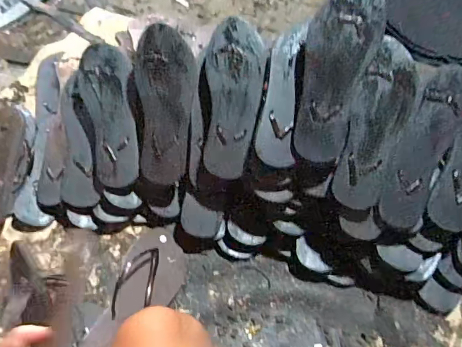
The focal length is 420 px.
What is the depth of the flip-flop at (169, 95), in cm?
68.5
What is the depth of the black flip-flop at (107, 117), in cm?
72.1
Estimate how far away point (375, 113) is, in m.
0.590
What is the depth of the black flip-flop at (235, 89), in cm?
65.5
